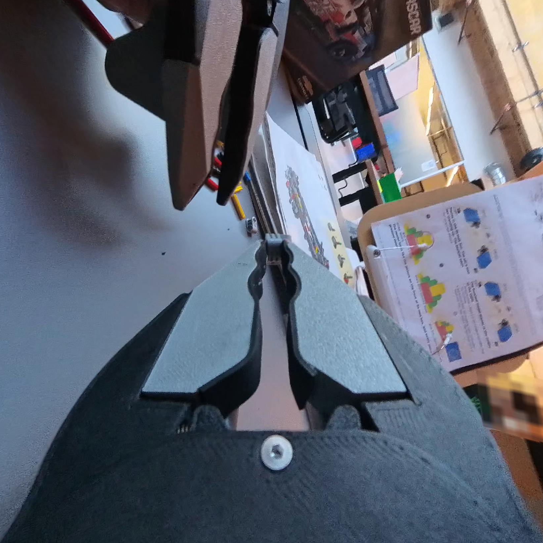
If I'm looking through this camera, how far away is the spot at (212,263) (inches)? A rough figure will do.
8
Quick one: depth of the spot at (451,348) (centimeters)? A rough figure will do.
46
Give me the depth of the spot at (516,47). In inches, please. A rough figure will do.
189
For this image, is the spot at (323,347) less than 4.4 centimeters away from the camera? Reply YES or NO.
NO
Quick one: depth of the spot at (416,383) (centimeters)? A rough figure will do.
7
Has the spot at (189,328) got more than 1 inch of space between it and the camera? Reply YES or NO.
YES
